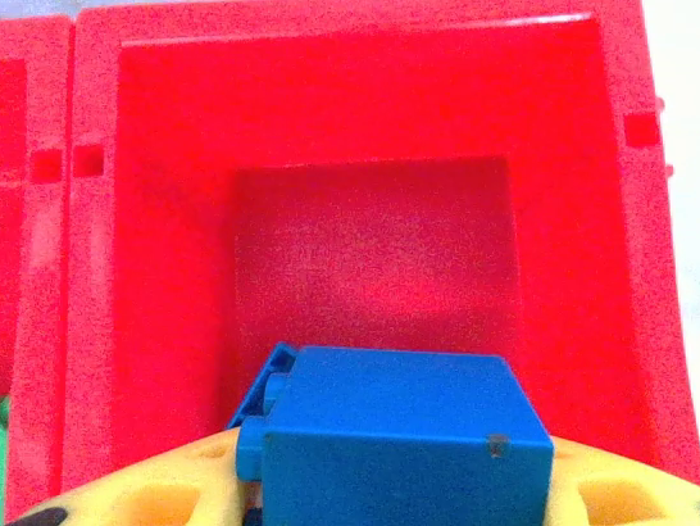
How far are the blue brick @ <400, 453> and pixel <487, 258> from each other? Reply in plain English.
Around 0.115 meters, point to point.
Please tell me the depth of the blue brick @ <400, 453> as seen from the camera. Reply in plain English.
0.066 meters, roughly.
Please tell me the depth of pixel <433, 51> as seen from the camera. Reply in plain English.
About 0.111 meters from the camera.
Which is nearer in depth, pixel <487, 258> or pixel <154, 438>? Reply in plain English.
The nearer one is pixel <154, 438>.
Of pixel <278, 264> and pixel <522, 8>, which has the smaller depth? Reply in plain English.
Pixel <522, 8> is closer to the camera.
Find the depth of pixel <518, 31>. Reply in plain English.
Somewhere near 0.105 meters.
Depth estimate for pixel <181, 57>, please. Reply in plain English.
That's 0.111 meters.
